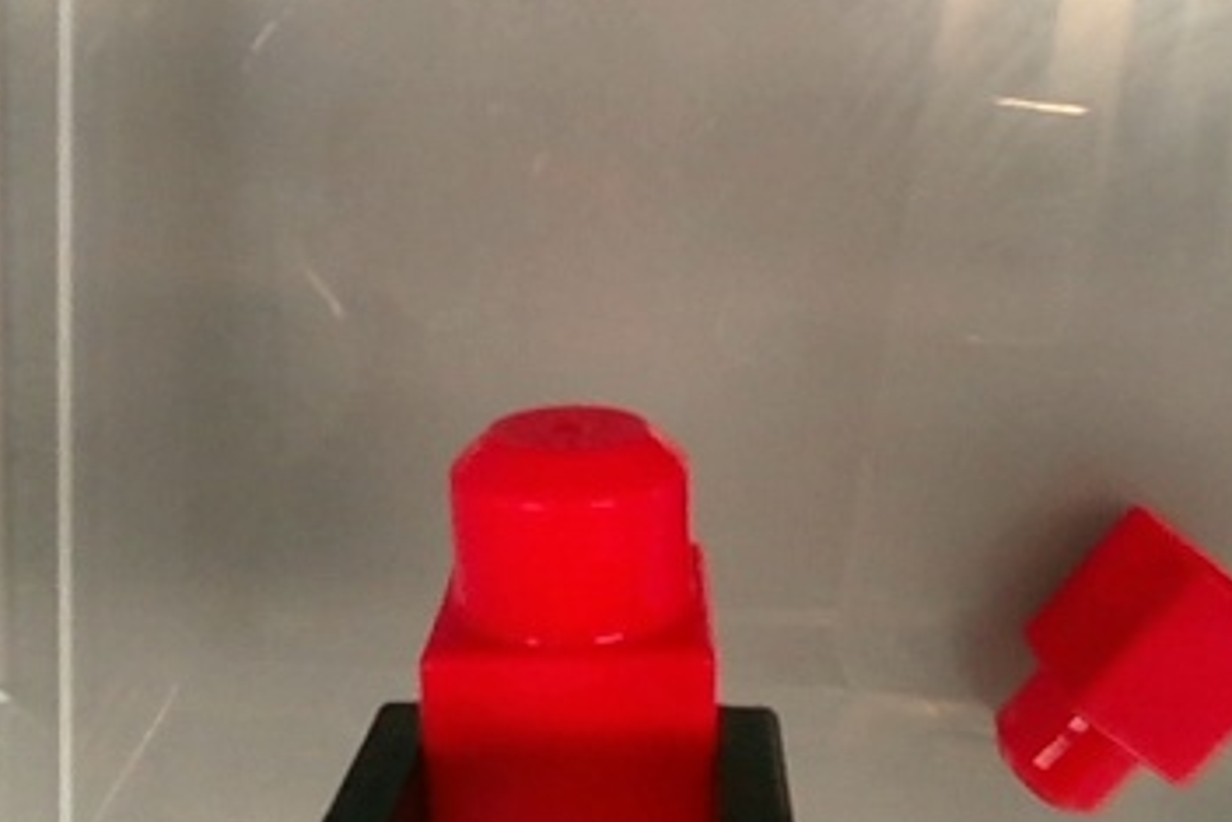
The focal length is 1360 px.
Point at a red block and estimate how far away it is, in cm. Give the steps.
Position in the image: (565, 662)
Edge pixels: (421, 690), (715, 679)
Span in the image = sqrt((715 - 421)^2 + (690 - 679)^2) = 294 px
True span ≈ 3.0 cm
Depth = focal length * true span / span in the image = 1360 * 3.0 / 294 = 13.9 cm
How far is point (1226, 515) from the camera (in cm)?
28.8
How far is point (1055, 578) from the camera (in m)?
0.29
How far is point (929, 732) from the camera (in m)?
0.30
